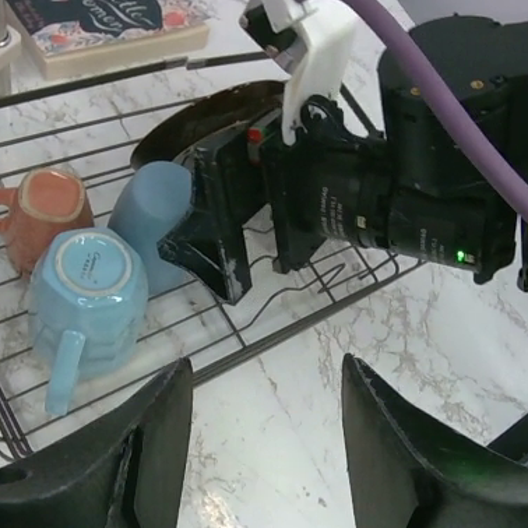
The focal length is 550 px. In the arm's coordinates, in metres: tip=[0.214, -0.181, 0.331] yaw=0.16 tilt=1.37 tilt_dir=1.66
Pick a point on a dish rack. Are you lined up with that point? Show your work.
Dish rack: at (185, 330)
Going straight down, the gripper lands at: (130, 512)
Gap right in the picture ~ 0.030 m
Gap up in the picture ~ 0.156 m
Picture right, in the arm's axes = (cos(yaw), sin(yaw)) = (cos(0.16), sin(0.16)) = (0.987, 0.159)
Picture up, in the arm's axes = (-sin(yaw), cos(yaw)) = (-0.159, 0.987)
Move = gap right * picture right + gap up * picture up = 0.030 * (0.987, 0.159) + 0.156 * (-0.159, 0.987) = (0.005, 0.159) m
Goal = tip + move = (0.214, -0.181) + (0.005, 0.159) = (0.219, -0.022) m
Length of the move = sqrt(0.005**2 + 0.159**2) = 0.159 m
Lined up (within 0.02 m)? 0.159 >= 0.02, so no
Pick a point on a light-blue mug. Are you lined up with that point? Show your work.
Light-blue mug: at (88, 281)
Going straight down, the gripper lands at: (130, 512)
Gap right in the picture ~ -0.055 m
Gap up in the picture ~ 0.119 m
Picture right, in the arm's axes = (cos(yaw), sin(yaw)) = (cos(0.16), sin(0.16)) = (0.987, 0.159)
Picture up, in the arm's axes = (-sin(yaw), cos(yaw)) = (-0.159, 0.987)
Move = gap right * picture right + gap up * picture up = -0.055 * (0.987, 0.159) + 0.119 * (-0.159, 0.987) = (-0.073, 0.109) m
Goal = tip + move = (0.214, -0.181) + (-0.073, 0.109) = (0.141, -0.072) m
Length of the move = sqrt((-0.073)**2 + 0.109**2) = 0.131 m
Lined up (within 0.02 m)? 0.131 >= 0.02, so no
